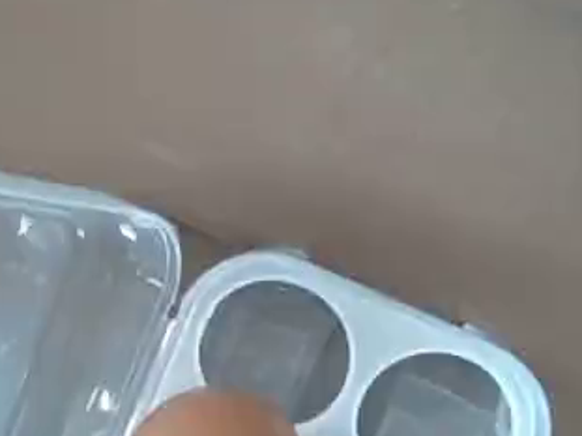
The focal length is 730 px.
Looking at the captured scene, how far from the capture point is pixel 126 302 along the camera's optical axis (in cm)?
18.9

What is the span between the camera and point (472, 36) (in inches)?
8.32

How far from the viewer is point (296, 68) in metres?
0.215

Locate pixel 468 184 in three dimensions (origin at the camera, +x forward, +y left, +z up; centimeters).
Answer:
(21.5, -5.2, 1.0)

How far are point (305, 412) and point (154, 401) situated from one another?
0.140 ft

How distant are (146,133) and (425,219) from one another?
88 millimetres

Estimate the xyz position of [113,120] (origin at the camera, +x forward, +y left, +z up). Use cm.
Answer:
(22.0, 5.4, 2.9)

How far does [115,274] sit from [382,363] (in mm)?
74

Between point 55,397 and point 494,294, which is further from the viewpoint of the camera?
point 494,294

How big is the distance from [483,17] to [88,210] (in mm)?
124

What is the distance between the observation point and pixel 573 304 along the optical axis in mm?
217

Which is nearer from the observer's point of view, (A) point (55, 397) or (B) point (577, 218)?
(A) point (55, 397)

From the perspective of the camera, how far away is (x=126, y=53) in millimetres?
218

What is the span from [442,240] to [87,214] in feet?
0.343

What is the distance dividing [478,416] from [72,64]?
0.163 metres

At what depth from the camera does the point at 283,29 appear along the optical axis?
0.214 m

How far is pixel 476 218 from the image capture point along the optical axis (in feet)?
0.708

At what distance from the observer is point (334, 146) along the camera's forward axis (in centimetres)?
21.7

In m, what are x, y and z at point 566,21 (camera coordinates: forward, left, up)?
(0.209, -0.077, 0.055)

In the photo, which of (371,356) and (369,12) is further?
(369,12)

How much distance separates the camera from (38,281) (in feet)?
0.607
